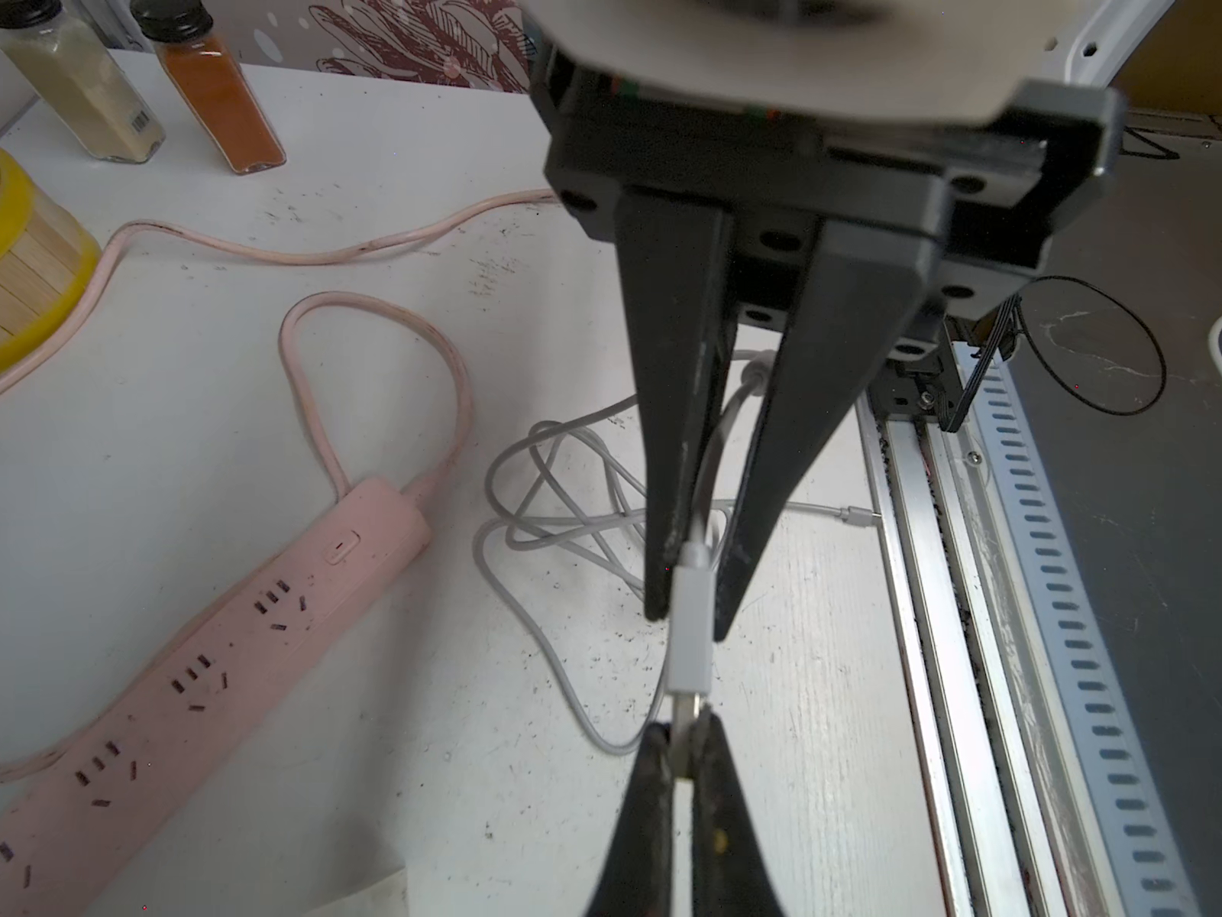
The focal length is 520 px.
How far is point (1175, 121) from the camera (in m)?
0.615
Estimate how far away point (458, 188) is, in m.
0.451
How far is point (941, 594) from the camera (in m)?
0.326
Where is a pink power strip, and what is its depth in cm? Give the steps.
Location: (72, 810)
Edges: (146, 675), (225, 756)
Span in the image = sqrt((225 - 146)^2 + (756 - 675)^2) = 113 px
Actual span: about 5.0 cm
Depth = focal length * actual span / span in the image = 520 * 5.0 / 113 = 23.0 cm
